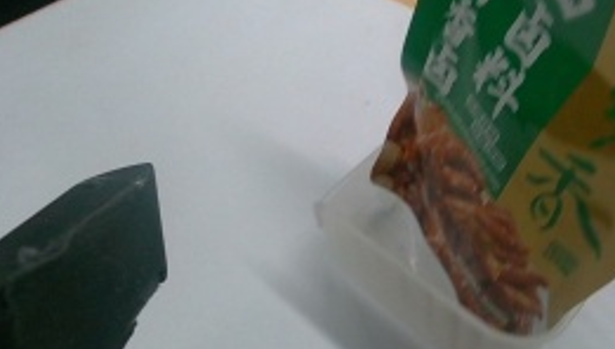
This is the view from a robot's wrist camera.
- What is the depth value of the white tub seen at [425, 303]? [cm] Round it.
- ~26 cm
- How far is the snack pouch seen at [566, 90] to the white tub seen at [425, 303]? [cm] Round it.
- ~13 cm
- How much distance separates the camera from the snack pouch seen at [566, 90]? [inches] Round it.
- ~7 in
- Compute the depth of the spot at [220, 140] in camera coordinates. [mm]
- ~416 mm
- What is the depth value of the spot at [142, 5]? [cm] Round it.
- ~55 cm
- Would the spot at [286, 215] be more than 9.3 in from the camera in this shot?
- yes
